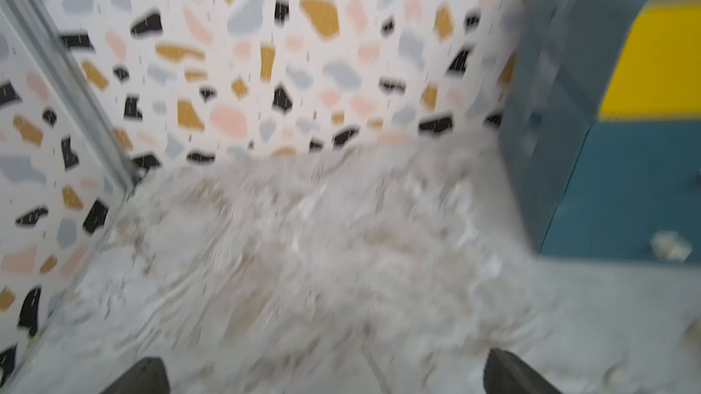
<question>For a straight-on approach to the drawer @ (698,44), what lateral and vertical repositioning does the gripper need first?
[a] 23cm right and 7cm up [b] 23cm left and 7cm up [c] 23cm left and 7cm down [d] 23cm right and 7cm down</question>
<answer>[a] 23cm right and 7cm up</answer>
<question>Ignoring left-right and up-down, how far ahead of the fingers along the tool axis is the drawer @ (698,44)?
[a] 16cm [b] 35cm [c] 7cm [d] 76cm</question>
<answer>[a] 16cm</answer>
